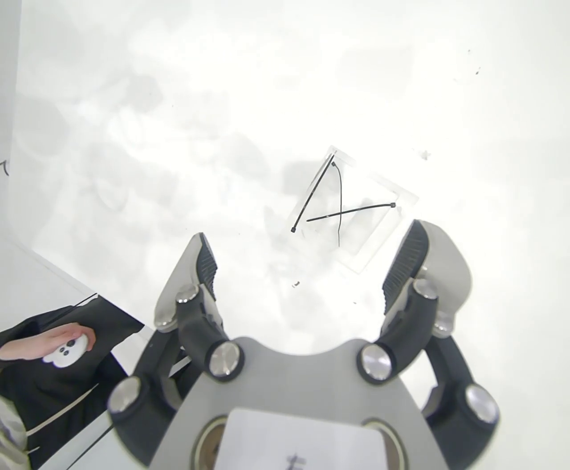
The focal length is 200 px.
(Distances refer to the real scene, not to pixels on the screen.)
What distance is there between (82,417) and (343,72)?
1086mm

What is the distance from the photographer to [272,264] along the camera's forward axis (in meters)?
0.26

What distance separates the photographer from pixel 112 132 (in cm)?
26.0

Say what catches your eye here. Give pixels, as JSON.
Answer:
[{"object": "clear tray", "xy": [387, 196]}]

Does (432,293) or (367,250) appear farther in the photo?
(367,250)

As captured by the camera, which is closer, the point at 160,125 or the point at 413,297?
the point at 413,297

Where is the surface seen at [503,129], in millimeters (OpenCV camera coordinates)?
(188, -85, 185)

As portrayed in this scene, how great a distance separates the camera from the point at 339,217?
0.23m

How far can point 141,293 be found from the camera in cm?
30.5

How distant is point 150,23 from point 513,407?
62.0cm

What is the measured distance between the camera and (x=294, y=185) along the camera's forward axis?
9.14 inches

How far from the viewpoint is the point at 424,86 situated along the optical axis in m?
0.19

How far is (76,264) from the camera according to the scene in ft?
1.03

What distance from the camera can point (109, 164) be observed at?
0.888 ft

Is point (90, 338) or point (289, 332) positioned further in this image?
point (90, 338)

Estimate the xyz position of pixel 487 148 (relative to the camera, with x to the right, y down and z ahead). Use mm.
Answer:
(179, -68, 191)

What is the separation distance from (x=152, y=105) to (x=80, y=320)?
0.69m

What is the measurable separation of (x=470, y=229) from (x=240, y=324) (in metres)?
0.31
